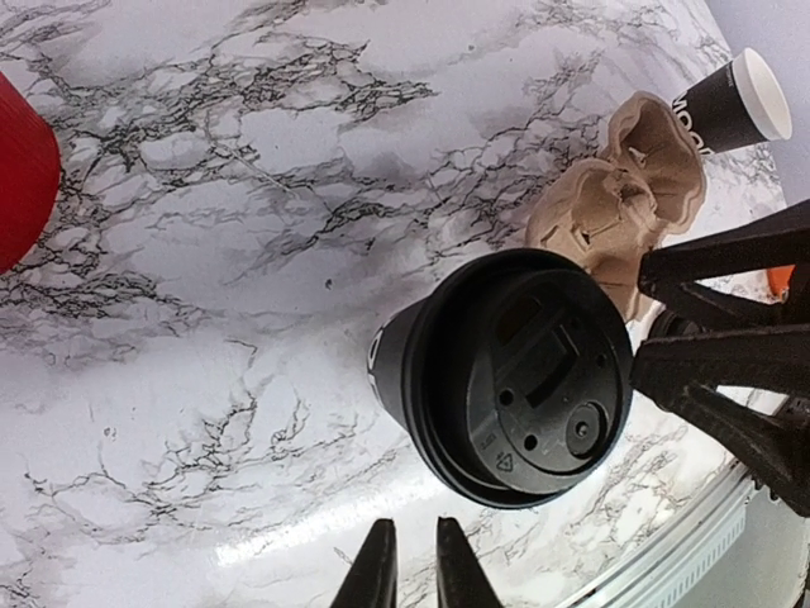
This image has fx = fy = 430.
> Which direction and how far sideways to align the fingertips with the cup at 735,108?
27.0 cm to the right
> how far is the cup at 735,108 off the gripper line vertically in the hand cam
13.4 cm up
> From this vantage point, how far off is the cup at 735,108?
26.1 cm
